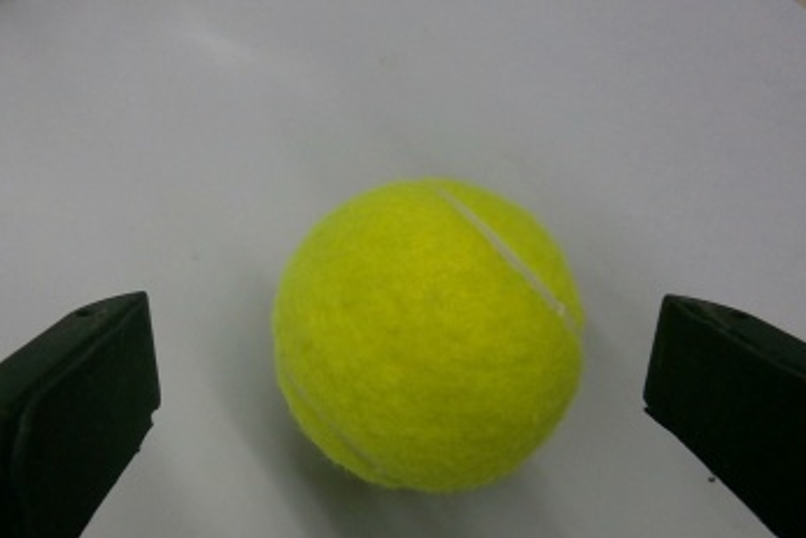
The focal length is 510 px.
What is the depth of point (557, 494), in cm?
13.2
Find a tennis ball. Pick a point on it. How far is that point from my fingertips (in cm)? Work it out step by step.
Where the fingertips would meet: at (397, 308), depth: about 11.2 cm
Tennis ball: at (429, 320), depth: about 8.2 cm
Forward = object depth - fingertip depth = 8.2 - 11.2 = -3.0 cm
Right of the fingertips: about 0.3 cm
Down from the fingertips: about 0.0 cm
Total distance = sqrt(forward^2 + right^2 + down^2) = sqrt((-3.0)^2 + 0.3^2 + 0.0^2) = 3.0 cm
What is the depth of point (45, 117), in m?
0.17
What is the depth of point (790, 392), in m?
0.07
